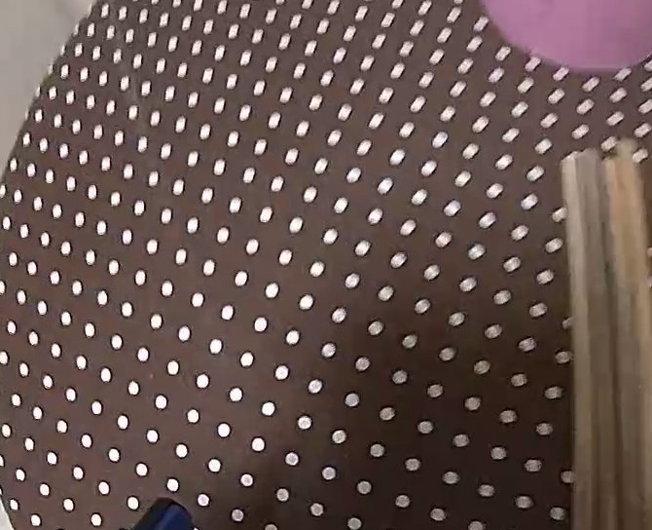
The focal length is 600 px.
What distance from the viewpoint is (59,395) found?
0.209m

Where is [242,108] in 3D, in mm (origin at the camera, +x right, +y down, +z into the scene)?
(-35, -64, 241)

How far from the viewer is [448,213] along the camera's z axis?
0.215 m

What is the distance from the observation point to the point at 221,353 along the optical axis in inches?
8.15

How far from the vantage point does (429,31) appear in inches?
9.57

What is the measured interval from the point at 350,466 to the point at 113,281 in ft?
0.368

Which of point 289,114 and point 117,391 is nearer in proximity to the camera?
point 117,391

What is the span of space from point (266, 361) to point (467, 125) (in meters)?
0.117

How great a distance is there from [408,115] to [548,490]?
5.83 inches

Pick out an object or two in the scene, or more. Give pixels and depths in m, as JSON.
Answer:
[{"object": "table", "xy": [284, 317], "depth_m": 0.208}]

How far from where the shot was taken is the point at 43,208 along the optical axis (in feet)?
0.775

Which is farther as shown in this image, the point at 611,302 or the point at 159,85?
the point at 159,85

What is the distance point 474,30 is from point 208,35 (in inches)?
4.58

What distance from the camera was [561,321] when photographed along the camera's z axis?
196 mm

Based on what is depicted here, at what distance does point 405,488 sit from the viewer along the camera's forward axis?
7.26 inches

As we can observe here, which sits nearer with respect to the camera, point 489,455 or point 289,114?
point 489,455

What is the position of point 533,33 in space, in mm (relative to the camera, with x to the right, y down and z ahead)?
(83, -99, 229)

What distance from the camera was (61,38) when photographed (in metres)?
0.591
